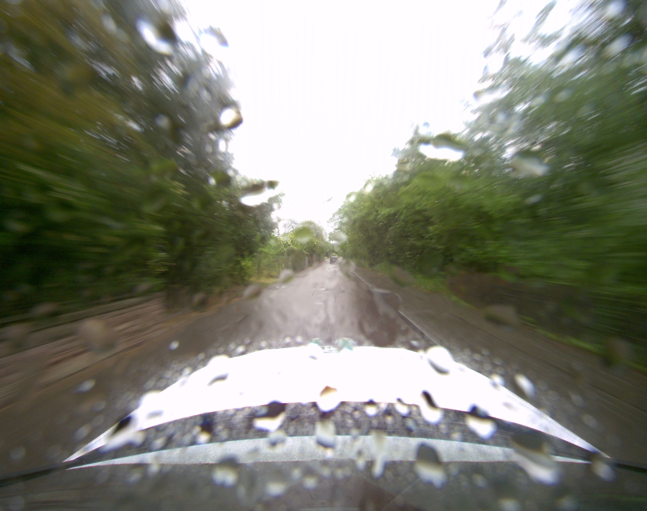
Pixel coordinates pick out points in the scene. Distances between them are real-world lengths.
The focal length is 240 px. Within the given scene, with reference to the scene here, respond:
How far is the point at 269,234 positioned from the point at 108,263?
8986 millimetres

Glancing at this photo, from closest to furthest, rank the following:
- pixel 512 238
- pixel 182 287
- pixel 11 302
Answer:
pixel 11 302 < pixel 512 238 < pixel 182 287

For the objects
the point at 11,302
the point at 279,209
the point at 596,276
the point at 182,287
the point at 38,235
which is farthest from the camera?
the point at 279,209

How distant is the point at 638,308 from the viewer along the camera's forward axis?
2619 millimetres

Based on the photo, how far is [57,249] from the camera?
297 centimetres

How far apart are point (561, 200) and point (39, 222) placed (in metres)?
8.70

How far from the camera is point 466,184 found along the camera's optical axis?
268 inches

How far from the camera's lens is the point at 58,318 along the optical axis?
297 centimetres

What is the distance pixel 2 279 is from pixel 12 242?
599mm

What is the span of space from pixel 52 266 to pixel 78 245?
13.8 inches

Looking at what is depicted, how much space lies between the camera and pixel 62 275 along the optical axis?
3087 millimetres

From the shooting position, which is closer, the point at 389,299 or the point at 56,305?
the point at 56,305

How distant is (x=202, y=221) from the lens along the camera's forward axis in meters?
7.25

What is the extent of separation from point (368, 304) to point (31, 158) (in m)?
6.95

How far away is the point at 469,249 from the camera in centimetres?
562

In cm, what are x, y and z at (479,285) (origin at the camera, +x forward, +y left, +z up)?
(561, -350, -73)

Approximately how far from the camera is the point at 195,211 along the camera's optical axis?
16.6 ft

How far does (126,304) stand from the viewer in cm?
384

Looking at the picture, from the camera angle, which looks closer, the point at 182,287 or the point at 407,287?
the point at 182,287

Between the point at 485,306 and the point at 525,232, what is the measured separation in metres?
1.80

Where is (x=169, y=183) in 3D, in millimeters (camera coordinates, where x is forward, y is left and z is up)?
(4381, 2876, 1270)

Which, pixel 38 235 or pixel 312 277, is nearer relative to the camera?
pixel 38 235

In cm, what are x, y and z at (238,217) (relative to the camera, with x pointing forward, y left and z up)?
(1107, 412, 167)
